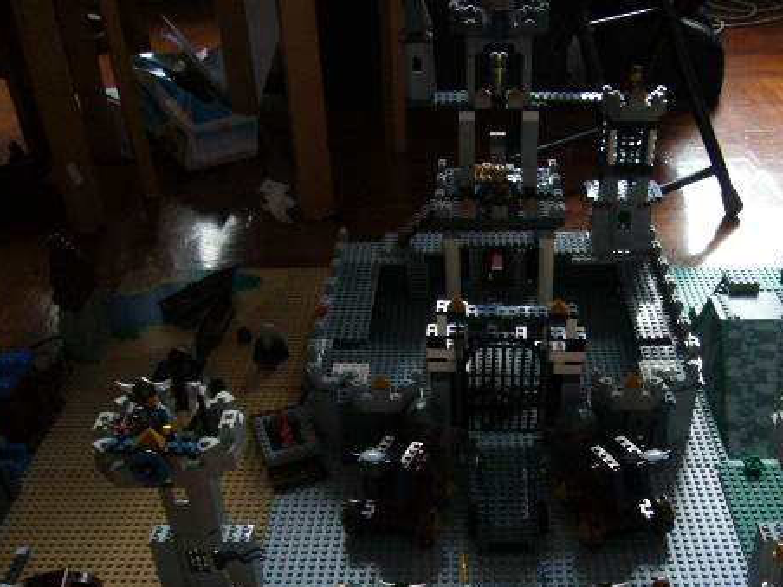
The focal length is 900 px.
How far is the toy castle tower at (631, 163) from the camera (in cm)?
93.4
